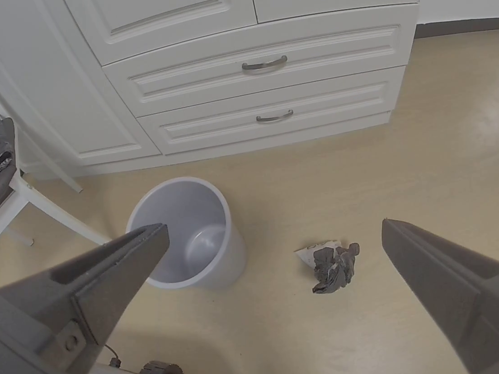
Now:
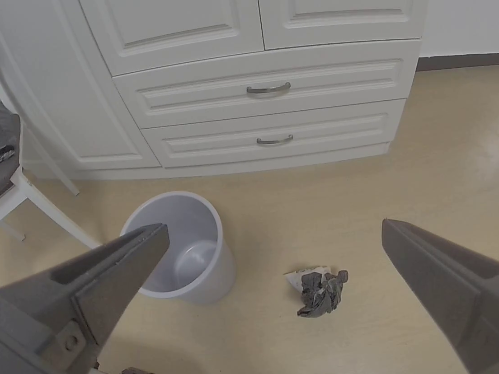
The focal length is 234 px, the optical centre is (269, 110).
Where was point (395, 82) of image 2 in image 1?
[393, 49]
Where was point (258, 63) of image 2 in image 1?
[252, 38]
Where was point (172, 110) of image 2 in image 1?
[167, 95]
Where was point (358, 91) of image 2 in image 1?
[357, 60]
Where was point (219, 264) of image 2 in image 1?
[230, 247]
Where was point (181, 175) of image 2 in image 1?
[183, 161]
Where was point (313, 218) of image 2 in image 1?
[319, 192]
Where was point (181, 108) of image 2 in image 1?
[176, 92]
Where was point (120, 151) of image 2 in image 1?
[119, 143]
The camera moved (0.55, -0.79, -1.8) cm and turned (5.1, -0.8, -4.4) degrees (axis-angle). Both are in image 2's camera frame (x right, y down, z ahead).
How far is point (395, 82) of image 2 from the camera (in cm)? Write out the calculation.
In image 1: (393, 49)
Lens distortion: too large to triangulate
Depth by eye ≈ 58.4 cm
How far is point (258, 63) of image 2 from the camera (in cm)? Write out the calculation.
In image 1: (252, 38)
Lens distortion: small
Corrected for the turn = (252, 38) rotated by (-5.1, 0.8, 4.4) degrees = (260, 59)
Shift in y = 59 - 63 = -4 px, too small to triangulate
Depth by eye ≈ 53.4 cm
